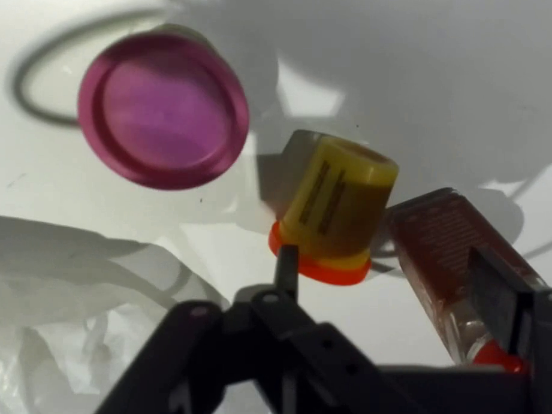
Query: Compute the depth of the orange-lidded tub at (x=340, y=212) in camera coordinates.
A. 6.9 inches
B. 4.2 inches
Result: A
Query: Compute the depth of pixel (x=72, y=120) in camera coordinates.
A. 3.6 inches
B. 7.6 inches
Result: B
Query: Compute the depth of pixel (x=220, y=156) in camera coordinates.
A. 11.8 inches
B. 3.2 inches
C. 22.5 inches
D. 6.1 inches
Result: D
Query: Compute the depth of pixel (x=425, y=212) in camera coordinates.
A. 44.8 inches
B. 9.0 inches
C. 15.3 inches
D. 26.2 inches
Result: B
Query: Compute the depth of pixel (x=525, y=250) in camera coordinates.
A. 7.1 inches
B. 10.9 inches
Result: B
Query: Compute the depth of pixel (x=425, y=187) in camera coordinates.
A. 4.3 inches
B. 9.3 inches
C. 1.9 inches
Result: B
